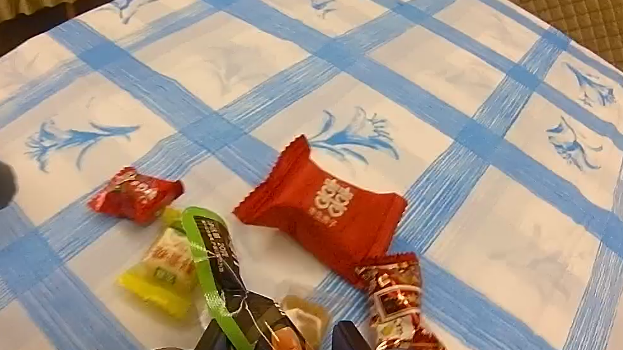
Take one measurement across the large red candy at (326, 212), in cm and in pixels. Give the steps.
Actual size ≈ 6.3 cm
Edge pixels: (268, 176), (387, 249)
Size in pixels = √((387 − 268)² + (249 − 176)²) = 140 px
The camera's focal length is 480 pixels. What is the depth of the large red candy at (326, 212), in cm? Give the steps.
Distance = focal length × actual size / size in pixels = 480 × 6.3 / 140 = 21.6 cm
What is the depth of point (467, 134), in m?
0.28
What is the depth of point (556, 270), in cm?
22.5
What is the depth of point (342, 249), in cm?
20.1
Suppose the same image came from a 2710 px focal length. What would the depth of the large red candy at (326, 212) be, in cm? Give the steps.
Distance = focal length × actual size / size in pixels = 2710 × 6.3 / 140 = 122.0 cm
